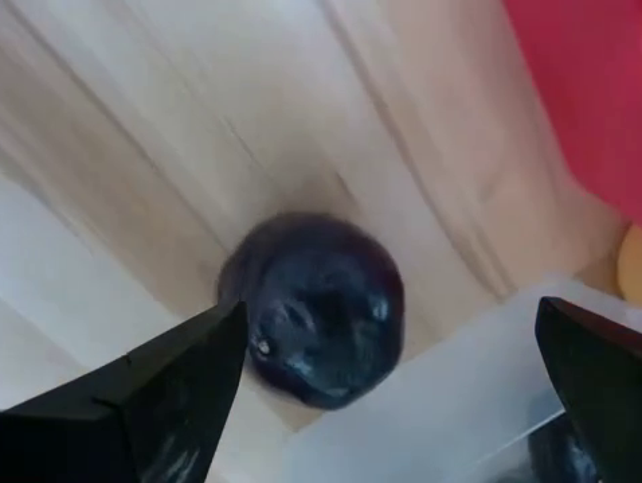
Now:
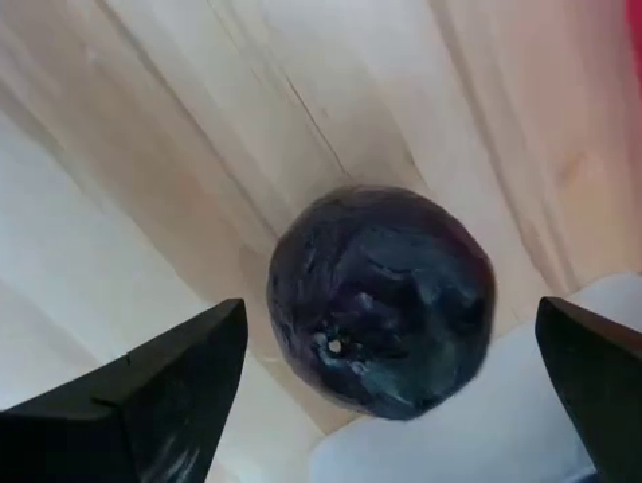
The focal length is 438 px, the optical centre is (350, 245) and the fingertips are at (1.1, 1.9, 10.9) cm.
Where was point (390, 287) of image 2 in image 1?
[310, 298]
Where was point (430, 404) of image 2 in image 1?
[352, 395]
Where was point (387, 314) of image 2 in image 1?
[308, 320]
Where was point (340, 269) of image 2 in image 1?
[268, 284]
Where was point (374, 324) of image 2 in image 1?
[297, 329]
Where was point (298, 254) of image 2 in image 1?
[237, 272]
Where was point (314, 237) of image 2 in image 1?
[247, 258]
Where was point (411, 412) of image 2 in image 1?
[337, 402]
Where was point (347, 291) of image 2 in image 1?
[274, 302]
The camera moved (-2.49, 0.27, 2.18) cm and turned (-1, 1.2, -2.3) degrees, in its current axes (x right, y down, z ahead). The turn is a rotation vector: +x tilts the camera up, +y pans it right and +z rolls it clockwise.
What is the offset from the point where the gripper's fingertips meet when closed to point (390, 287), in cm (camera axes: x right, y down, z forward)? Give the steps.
In image 1: (310, 298)
Lens distortion: small
Corrected for the turn = (310, 298) rotated by (1, -1.2, 2.3) degrees = (299, 289)
Disparity in x = 299 - 390 = -91 px
Pixels from centre = 299 - 350 = -51 px
Depth = (focal length · move right - pixels from centre · move ahead) / disparity = (438 · (-2.49) - (-51) · 2.18) / (-91) = (-1090.62 - (-111.18)) / (-91) = -979.44 / (-91) = 10.8 cm
Right of the camera = (x - centre x) · depth / focal length = (390 - 350) · 10.8 / 438 = 1.0 cm
Down from the camera = (y - centre y) · depth / focal length = (287 - 245) · 10.8 / 438 = 1.0 cm
From the fingertips = (right, down, depth) - fingertips = (1.0, 1.0, 10.8) - (1.1, 1.9, 10.9) = (-0.1, -0.9, -0.1) cm
Between the fingers? yes
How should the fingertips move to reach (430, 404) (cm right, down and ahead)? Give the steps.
In image 1: (352, 395)
Lens distortion: small
Corrected for the turn = (352, 395) rotated by (1, -1.2, 2.3) degrees = (337, 386)
Disparity in x = 337 - 430 = -93 px
Pixels from centre = 337 - 350 = -13 px
Depth = (focal length · move right - pixels from centre · move ahead) / disparity = (438 · (-2.49) - (-13) · 2.18) / (-93) = (-1090.62 - (-28.34)) / (-93) = -1062.28 / (-93) = 11.4 cm
Right of the camera = (x - centre x) · depth / focal length = (430 - 350) · 11.4 / 438 = 2.1 cm
Down from the camera = (y - centre y) · depth / focal length = (404 - 245) · 11.4 / 438 = 4.1 cm
From the fingertips = (right, down, depth) - fingertips = (2.1, 4.1, 11.4) - (1.1, 1.9, 10.9) = (1.0, 2.2, 0.5) cm
Between the fingers? no
